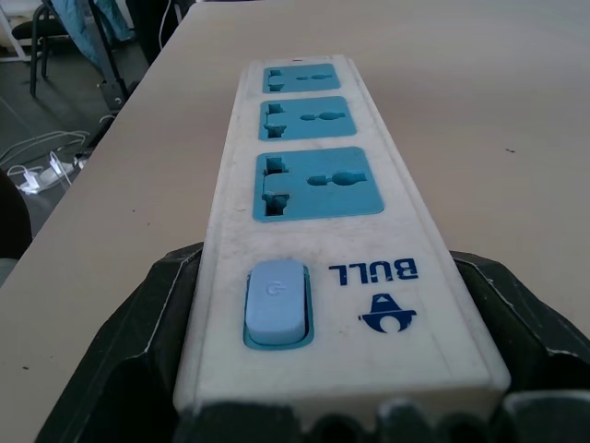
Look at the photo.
In this image, the depth of the spot at pixel (208, 362) is roughly 6.1 cm.
The distance from the camera to the spot at pixel (449, 341) is 6.2 cm.
Between the spot at pixel (130, 122) and the power strip @ (318, 212), the distance is 19.7 cm.
The z-distance from the camera to the power strip @ (318, 212) is 8.9 cm.
Measured point to point, the spot at pixel (294, 113) and the spot at pixel (208, 362) are 9.4 cm apart.
In the depth comparison of the spot at pixel (294, 113) and the spot at pixel (517, 312), the closer one is the spot at pixel (517, 312).
